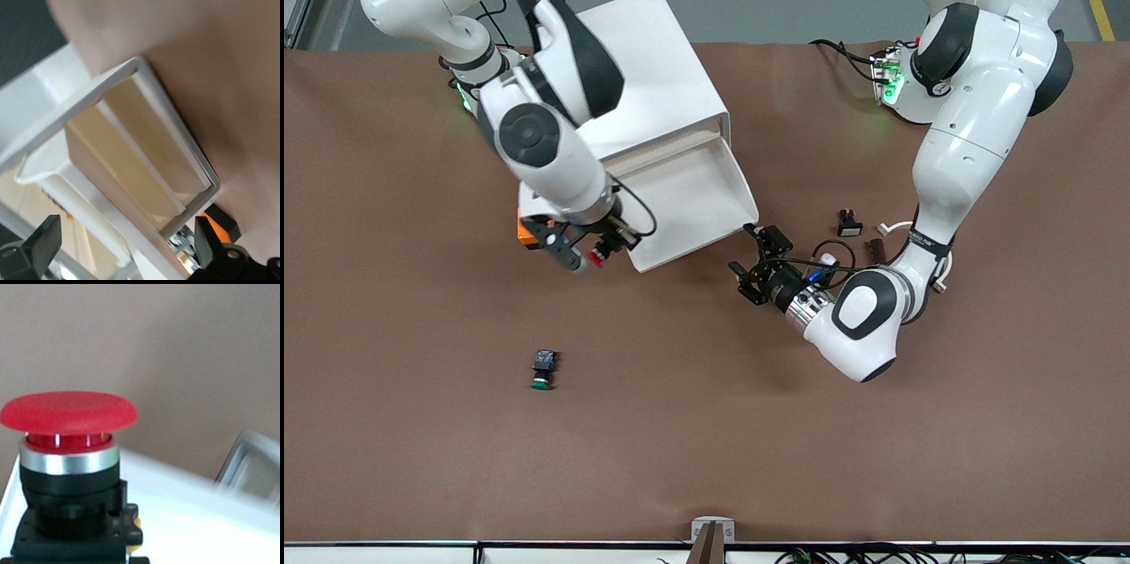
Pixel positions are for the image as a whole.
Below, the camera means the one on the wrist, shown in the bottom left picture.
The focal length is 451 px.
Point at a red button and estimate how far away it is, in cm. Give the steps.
Position in the image: (68, 412)
Edges: (0, 421), (134, 421)
Size in pixels = 134 - 0 = 134 px
Actual size ≈ 3.9 cm
Distance from the camera = focal length × actual size / size in pixels = 451 × 3.9 / 134 = 13.1 cm
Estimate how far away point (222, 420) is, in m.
0.394
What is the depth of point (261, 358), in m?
0.379
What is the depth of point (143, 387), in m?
0.386
